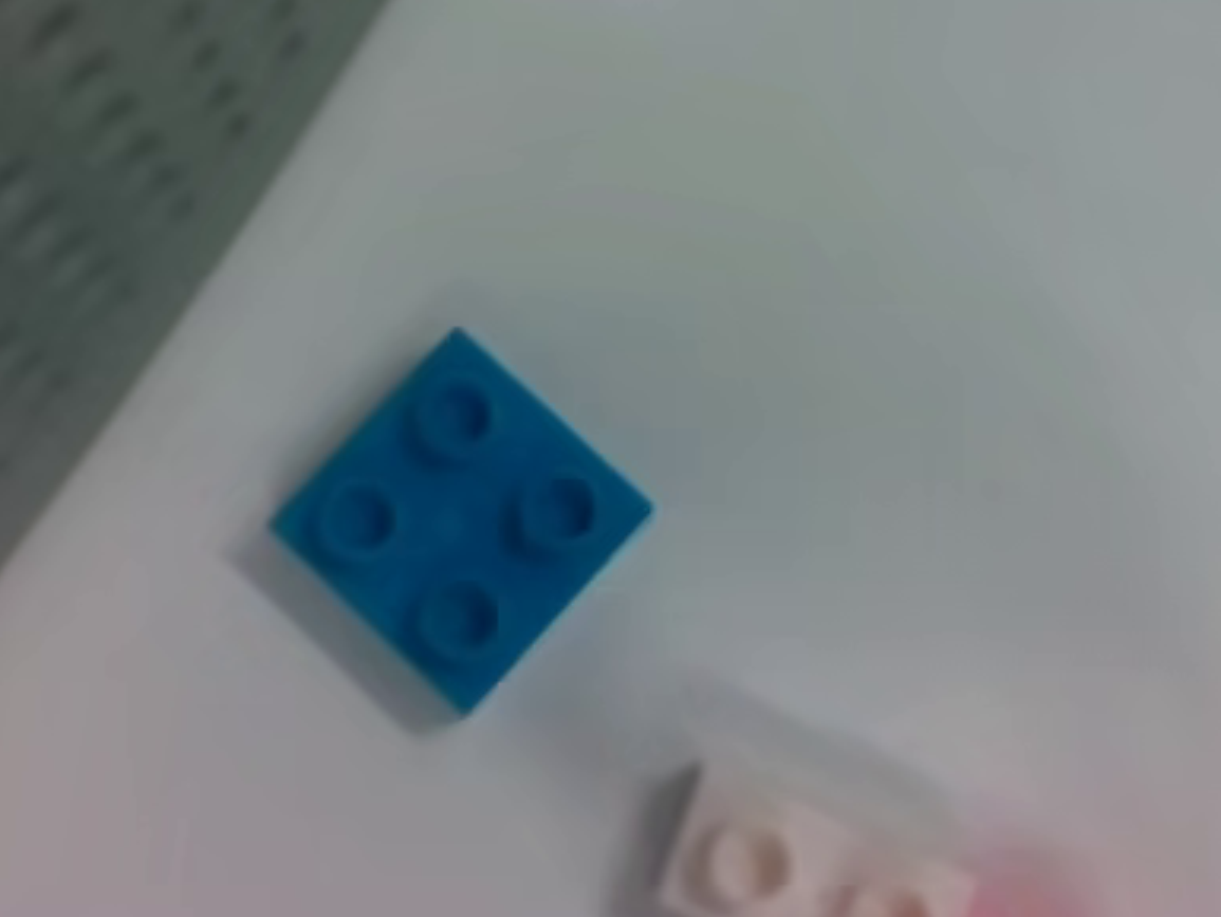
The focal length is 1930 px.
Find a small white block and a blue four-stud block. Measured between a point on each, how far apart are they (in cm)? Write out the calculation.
Small white block: at (816, 890), depth: about 20.8 cm
Blue four-stud block: at (458, 512), depth: about 21.6 cm
Offset in the image plane: about 5.5 cm
Depth offset = 21.6 - 20.8 = 0.8 cm
Straight-line distance = sqrt(offset in the image plane^2 + depth offset^2) = sqrt(5.5^2 + 0.8^2) = 5.6 cm
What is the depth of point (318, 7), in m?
0.20
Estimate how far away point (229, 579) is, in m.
0.22
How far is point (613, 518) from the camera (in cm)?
21.7
